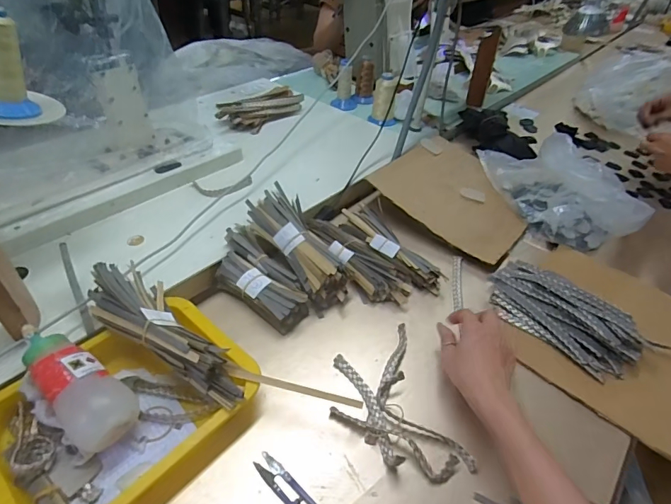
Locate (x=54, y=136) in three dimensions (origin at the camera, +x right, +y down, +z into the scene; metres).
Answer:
(-0.527, -0.216, 0.788)

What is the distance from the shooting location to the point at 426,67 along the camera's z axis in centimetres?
81.6

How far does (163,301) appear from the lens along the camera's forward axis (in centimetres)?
52.9

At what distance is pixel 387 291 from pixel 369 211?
19.1cm

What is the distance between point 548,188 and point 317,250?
0.466m

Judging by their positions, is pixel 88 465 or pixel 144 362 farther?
pixel 144 362

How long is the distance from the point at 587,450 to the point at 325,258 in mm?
383

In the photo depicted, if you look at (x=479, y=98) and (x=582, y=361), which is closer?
(x=582, y=361)

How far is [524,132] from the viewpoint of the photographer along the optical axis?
104.8cm

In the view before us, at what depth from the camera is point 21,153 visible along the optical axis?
29.10 inches

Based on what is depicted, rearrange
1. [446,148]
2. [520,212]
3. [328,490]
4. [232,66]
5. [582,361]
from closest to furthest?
1. [328,490]
2. [582,361]
3. [520,212]
4. [446,148]
5. [232,66]

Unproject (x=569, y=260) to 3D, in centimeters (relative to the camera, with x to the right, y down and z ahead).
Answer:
(39.0, 1.5, 69.9)

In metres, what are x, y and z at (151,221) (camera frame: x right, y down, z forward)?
(-0.300, -0.049, 0.682)

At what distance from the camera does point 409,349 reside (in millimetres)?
555

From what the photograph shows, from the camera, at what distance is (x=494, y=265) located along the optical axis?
657 millimetres

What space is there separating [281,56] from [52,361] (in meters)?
1.142

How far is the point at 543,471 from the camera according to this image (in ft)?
1.197

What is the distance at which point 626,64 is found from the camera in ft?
3.480

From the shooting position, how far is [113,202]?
0.671m

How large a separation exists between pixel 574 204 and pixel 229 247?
0.571 m

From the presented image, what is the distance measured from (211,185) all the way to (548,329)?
1.965ft

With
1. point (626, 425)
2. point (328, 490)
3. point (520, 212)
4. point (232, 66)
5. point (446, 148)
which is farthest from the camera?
point (232, 66)
